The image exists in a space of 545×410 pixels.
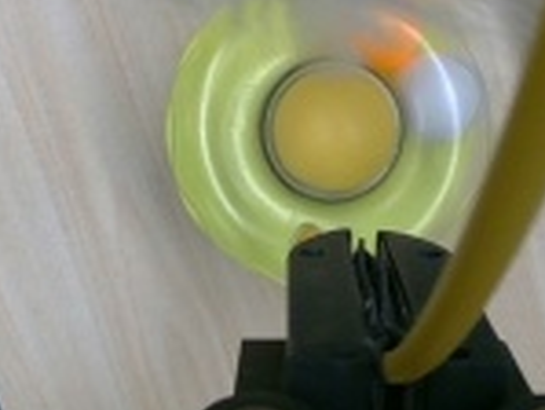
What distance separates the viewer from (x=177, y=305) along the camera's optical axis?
0.874 ft

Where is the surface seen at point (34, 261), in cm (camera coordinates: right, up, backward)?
(-7.8, -1.9, -26.2)

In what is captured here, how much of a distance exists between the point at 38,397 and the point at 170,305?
5.5 cm

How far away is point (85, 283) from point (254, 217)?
0.279 feet

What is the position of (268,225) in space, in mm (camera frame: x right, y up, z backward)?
(-1, -5, -205)

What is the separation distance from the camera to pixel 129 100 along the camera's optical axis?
257mm

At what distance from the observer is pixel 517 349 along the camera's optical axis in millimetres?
273

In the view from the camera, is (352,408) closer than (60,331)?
Yes

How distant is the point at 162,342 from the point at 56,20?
10.9 cm

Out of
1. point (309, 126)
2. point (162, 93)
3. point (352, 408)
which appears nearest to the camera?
point (352, 408)

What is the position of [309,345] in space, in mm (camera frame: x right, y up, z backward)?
(4, -15, -85)

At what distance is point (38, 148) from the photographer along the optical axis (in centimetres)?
25.8

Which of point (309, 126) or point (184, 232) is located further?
point (184, 232)

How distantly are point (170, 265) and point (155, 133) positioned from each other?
0.044 metres

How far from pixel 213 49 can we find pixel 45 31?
0.255 feet

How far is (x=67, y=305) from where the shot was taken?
0.265 m

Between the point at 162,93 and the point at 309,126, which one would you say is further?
the point at 162,93

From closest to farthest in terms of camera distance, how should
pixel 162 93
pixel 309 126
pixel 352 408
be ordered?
pixel 352 408
pixel 309 126
pixel 162 93

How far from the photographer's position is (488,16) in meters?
0.258

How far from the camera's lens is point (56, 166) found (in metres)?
0.259

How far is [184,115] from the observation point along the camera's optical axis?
0.668ft

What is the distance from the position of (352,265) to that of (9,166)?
174 mm

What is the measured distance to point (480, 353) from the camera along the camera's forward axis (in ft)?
0.265
